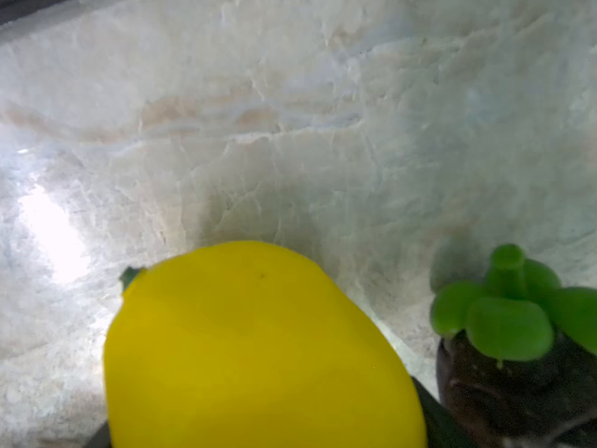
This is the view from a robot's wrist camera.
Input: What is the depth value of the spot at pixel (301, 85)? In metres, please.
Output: 0.096 m
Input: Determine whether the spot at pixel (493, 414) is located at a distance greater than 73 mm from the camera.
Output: Yep
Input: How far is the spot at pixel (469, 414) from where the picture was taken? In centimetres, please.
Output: 10.2 cm
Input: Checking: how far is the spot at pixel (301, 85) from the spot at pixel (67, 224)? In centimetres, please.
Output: 8.6 cm
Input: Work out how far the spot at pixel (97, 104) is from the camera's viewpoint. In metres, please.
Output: 0.085 m
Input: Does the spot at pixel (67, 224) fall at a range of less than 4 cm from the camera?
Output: Nope
